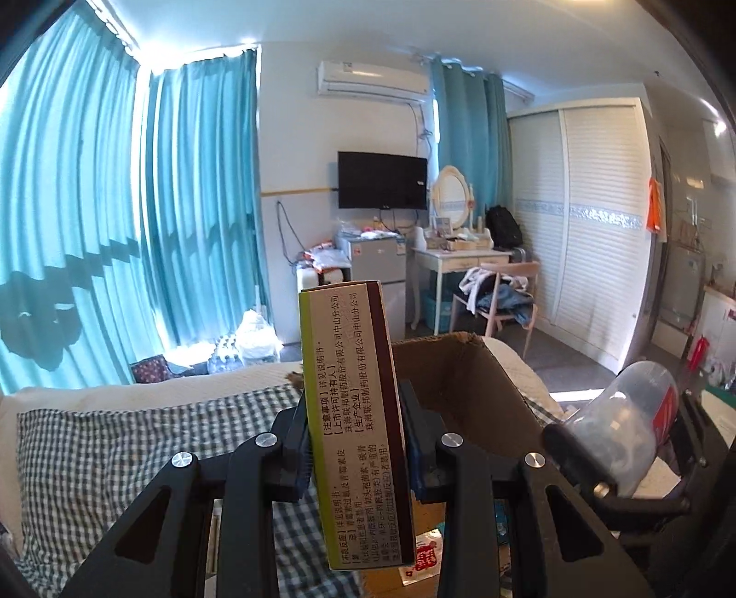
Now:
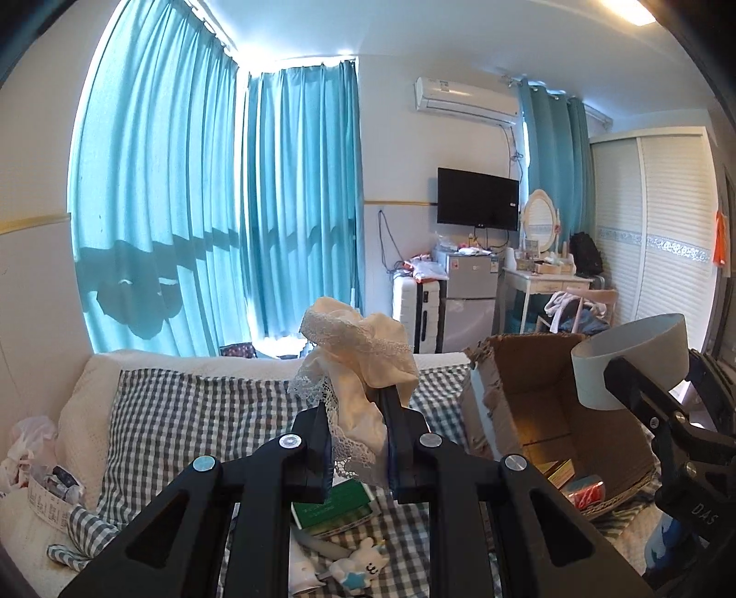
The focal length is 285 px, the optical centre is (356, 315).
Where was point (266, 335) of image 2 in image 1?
[178, 343]
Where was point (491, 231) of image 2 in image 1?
[398, 212]
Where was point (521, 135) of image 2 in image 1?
[431, 113]
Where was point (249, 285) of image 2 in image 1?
[155, 295]
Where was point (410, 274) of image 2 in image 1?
[310, 265]
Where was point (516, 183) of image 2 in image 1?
[424, 161]
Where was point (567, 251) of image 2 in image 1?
[482, 226]
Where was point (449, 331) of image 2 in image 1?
hidden
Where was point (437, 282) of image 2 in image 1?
[339, 270]
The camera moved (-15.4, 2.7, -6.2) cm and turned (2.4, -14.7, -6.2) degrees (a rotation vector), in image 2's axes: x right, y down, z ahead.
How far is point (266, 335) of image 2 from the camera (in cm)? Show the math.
In image 1: (178, 343)
Lens distortion: too large to triangulate
Depth ≈ 232.1 cm
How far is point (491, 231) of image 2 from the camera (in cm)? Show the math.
In image 1: (398, 212)
Lens distortion: too large to triangulate
Depth ≈ 202.8 cm
